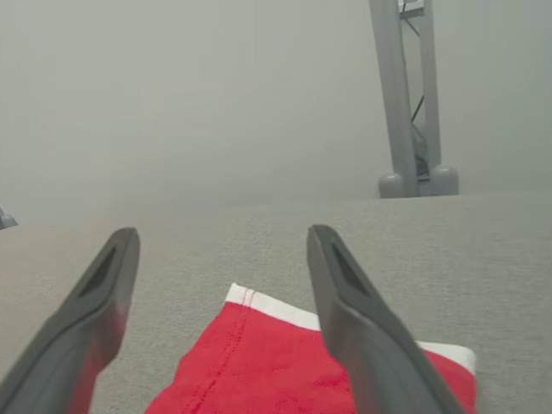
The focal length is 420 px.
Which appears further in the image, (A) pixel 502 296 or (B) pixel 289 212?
(B) pixel 289 212

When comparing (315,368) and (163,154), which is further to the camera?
(163,154)

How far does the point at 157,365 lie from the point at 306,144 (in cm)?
49.1

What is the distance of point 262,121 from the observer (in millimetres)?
701

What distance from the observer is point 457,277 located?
0.995ft

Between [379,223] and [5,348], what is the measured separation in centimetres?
35.2

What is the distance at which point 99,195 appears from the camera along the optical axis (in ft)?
2.933

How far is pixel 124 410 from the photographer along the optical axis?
0.263 metres

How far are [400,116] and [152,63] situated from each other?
1.336 feet

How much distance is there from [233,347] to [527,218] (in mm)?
257

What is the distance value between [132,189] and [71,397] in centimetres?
84.3

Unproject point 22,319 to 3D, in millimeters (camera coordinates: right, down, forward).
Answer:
(-244, 109, 375)

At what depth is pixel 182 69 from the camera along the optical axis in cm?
68.1

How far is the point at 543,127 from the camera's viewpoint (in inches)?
24.17

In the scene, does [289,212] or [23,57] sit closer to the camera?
[289,212]

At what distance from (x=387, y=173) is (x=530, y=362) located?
492 millimetres

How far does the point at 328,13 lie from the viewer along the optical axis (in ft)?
1.927

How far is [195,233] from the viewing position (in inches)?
17.48

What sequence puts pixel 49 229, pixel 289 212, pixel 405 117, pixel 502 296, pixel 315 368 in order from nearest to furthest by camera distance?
pixel 315 368 → pixel 502 296 → pixel 289 212 → pixel 49 229 → pixel 405 117

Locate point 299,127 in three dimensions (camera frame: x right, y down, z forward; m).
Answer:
(0.036, -0.131, 0.692)

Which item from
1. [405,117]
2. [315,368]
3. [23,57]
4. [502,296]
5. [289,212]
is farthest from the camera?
[23,57]

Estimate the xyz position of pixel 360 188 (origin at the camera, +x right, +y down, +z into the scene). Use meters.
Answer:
(0.140, -0.032, 0.730)

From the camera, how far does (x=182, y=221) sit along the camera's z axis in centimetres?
48.0
